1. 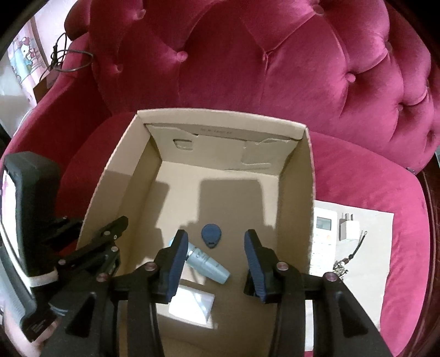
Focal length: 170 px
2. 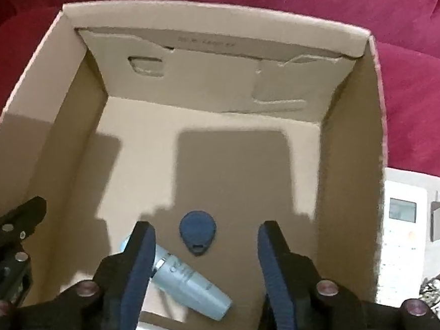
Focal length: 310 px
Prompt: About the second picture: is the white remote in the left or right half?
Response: right

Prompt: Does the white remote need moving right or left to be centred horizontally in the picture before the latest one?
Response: left

